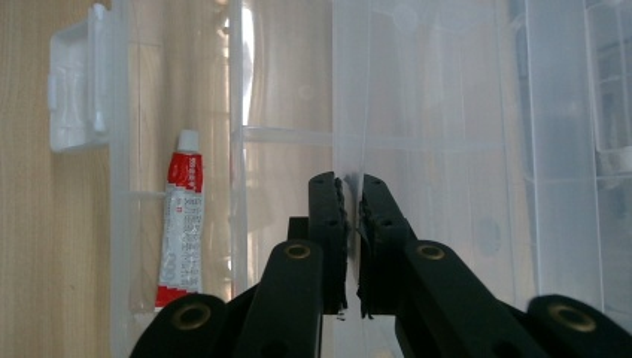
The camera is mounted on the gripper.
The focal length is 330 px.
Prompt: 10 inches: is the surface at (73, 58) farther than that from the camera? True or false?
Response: false

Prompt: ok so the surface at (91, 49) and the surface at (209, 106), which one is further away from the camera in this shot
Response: the surface at (209, 106)

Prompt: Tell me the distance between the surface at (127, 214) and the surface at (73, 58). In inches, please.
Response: 3.9 inches

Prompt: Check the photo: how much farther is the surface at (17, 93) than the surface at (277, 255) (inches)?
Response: 5.6 inches

